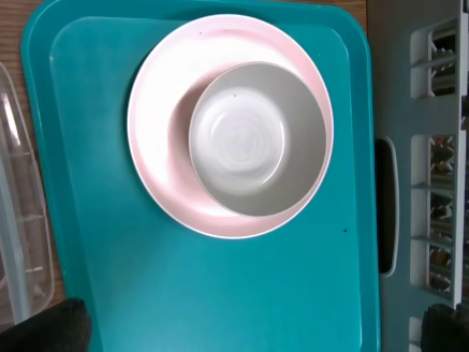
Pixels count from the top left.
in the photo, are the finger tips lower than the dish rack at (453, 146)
yes
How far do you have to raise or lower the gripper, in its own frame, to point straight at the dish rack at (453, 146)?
down: 0.025 metres
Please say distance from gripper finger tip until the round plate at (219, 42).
approximately 0.256 metres
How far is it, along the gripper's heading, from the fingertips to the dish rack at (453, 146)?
approximately 0.226 metres
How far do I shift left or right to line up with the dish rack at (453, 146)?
right: 0.174 metres
